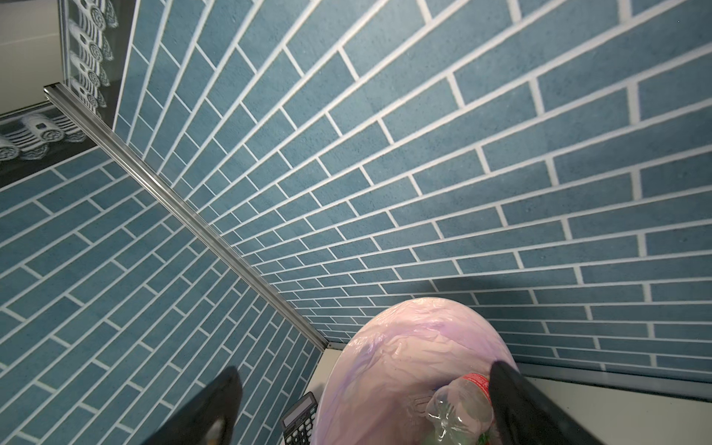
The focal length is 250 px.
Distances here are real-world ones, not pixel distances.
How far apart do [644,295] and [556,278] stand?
0.097m

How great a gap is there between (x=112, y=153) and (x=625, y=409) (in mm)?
1123

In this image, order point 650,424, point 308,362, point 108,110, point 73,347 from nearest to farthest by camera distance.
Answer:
point 650,424 → point 73,347 → point 108,110 → point 308,362

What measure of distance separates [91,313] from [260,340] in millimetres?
394

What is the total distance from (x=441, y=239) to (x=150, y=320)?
69.2cm

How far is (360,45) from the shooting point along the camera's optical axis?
0.273m

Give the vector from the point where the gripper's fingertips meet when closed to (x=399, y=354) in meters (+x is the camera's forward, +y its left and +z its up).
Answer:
(0.353, -0.068, -0.151)

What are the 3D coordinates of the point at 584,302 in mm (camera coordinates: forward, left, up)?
(377, -334, -97)

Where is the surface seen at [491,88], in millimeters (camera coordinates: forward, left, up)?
(252, -131, 137)

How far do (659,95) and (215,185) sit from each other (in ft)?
2.245

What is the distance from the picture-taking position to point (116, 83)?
473 millimetres

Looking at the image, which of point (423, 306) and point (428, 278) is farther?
point (428, 278)

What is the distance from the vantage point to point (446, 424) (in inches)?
12.64

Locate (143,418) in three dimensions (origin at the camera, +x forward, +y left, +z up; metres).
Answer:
(0.561, 0.493, -0.389)

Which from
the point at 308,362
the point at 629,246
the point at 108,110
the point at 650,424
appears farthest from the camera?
the point at 308,362

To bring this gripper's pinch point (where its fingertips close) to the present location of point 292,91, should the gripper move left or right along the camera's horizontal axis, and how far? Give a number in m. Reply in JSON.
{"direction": "left", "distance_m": 0.093}

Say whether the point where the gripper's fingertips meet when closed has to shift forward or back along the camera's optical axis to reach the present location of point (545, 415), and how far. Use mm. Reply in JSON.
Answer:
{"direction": "back", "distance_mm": 28}

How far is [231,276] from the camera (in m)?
0.759

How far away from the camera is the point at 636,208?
0.890 feet

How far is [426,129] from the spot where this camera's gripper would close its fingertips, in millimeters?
280

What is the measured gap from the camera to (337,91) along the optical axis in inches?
12.42

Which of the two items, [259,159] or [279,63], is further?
[259,159]

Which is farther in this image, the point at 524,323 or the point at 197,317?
the point at 197,317

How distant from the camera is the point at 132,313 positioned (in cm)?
58.1

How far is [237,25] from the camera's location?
31.0cm

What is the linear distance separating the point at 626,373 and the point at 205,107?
2.795 feet

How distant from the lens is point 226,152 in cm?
47.9
